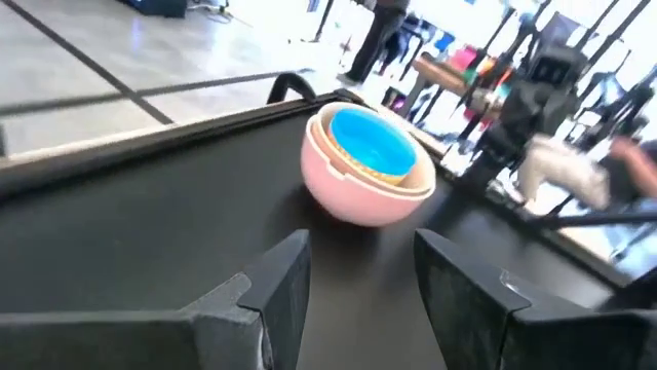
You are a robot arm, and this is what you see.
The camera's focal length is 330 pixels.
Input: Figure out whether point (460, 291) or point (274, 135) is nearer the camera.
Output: Point (460, 291)
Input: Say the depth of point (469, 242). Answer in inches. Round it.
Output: About 22 inches
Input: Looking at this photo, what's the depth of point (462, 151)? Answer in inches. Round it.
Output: About 29 inches
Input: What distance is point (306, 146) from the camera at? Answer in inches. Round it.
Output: About 16 inches
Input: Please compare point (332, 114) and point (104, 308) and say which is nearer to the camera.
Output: Point (104, 308)
